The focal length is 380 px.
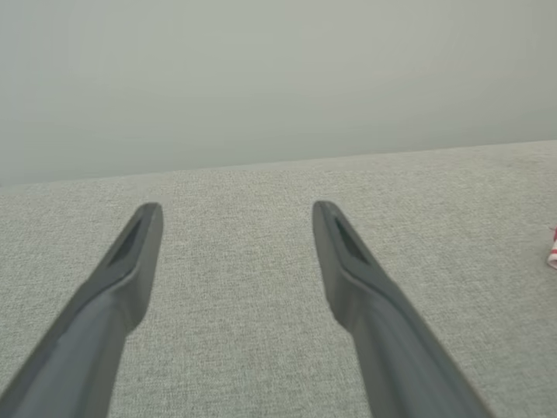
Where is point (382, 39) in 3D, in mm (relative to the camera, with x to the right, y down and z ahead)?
(147, -242, 548)

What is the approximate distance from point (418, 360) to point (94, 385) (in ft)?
0.181

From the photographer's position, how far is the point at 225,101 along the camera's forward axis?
1.853ft

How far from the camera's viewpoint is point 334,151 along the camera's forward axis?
65.0 cm

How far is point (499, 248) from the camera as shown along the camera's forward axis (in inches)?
11.19

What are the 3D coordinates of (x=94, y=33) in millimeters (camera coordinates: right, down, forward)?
(-250, -242, 473)

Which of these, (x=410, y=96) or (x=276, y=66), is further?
(x=410, y=96)

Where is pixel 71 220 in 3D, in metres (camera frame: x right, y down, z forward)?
(-0.169, 0.010, 0.292)

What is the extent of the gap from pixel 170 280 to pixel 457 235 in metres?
0.206

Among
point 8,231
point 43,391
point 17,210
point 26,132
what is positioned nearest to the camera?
point 43,391

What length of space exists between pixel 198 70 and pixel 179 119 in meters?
0.084

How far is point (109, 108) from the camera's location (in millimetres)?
541

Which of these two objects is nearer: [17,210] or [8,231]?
[8,231]

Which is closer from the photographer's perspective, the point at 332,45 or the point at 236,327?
the point at 236,327

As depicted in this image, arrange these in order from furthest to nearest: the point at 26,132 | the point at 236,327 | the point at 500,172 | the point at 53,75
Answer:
1. the point at 26,132
2. the point at 53,75
3. the point at 500,172
4. the point at 236,327

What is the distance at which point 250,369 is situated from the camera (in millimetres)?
198

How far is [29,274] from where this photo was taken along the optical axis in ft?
0.786

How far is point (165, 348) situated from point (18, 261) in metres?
0.138

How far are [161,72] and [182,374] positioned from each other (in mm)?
451

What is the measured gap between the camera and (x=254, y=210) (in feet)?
1.025

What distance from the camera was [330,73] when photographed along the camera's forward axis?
565 millimetres

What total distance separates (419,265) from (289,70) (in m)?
0.381

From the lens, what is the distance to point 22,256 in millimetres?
254
